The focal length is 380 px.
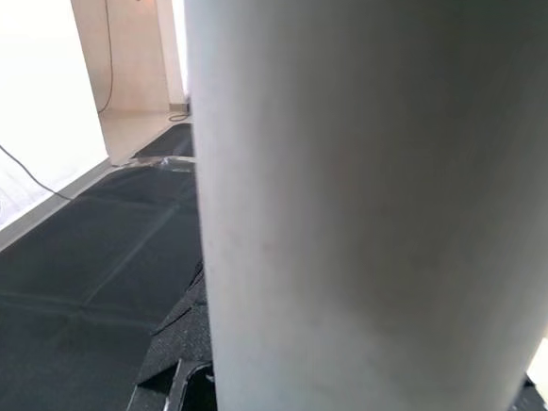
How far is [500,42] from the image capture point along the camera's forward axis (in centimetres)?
3.8

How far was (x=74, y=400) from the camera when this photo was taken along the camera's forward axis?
298 millimetres

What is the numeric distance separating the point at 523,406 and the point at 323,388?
3.5 centimetres

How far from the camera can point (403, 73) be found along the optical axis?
0.130 ft

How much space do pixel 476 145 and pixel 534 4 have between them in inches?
0.56

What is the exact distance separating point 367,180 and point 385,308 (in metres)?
0.017

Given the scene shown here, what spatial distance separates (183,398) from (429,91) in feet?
0.185

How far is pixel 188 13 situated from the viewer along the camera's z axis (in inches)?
1.89

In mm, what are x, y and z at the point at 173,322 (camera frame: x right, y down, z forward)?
(-19, 22, 73)

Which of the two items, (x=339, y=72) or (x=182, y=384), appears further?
(x=182, y=384)

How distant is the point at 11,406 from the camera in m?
0.294

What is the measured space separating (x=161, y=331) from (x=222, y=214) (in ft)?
0.117

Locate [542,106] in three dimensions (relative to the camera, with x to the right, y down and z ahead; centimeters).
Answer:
(2.9, -1.1, 4.1)

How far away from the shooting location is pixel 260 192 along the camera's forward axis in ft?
0.157

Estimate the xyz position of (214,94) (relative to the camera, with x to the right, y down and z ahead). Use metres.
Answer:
(-0.007, -0.014, 0.048)

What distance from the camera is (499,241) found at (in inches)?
1.79

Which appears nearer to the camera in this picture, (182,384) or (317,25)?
(317,25)

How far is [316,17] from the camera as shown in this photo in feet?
0.130

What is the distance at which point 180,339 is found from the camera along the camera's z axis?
0.068 m

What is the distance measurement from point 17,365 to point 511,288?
0.392m
